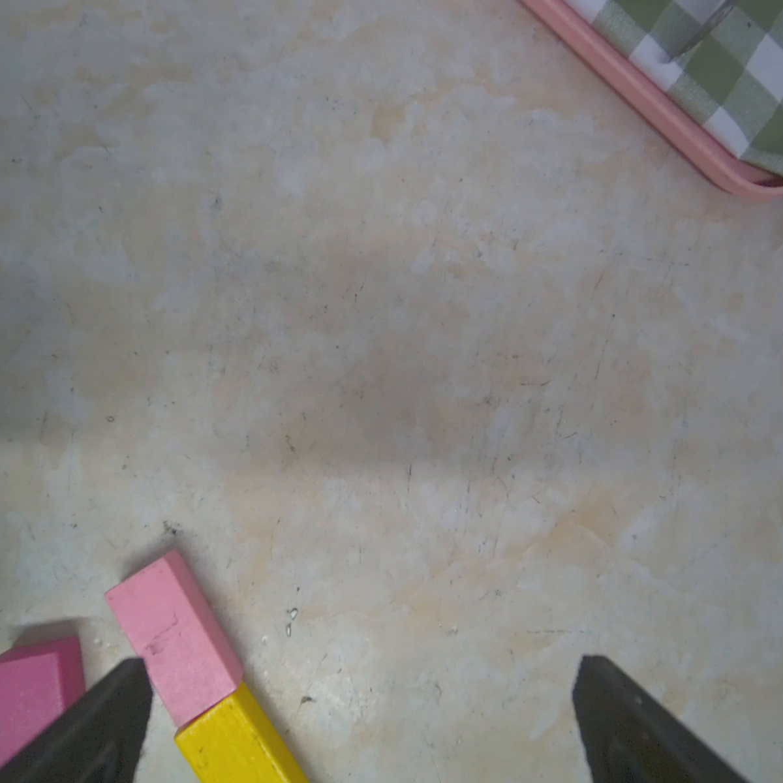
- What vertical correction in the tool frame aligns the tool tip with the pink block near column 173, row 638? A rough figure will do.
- Down: 3 in.
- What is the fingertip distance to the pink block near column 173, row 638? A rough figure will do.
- 5 in.
